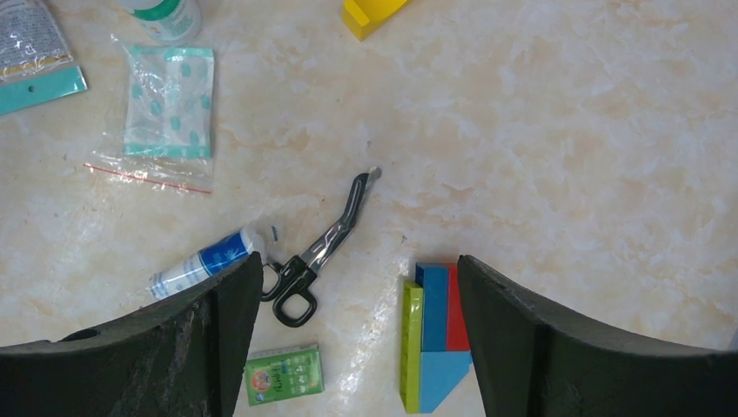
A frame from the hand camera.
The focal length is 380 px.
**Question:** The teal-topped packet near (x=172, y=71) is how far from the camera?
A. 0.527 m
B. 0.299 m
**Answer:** B

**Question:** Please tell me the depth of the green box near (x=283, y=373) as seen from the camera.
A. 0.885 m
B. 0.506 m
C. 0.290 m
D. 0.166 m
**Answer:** C

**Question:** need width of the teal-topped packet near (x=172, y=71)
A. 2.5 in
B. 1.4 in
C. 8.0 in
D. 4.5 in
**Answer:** A

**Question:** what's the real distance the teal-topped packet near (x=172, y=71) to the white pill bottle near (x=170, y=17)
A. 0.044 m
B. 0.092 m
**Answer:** A

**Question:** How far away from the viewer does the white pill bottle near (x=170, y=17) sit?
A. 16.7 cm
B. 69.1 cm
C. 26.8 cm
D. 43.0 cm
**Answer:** C

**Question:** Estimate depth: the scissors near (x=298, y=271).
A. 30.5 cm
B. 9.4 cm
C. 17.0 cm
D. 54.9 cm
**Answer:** A

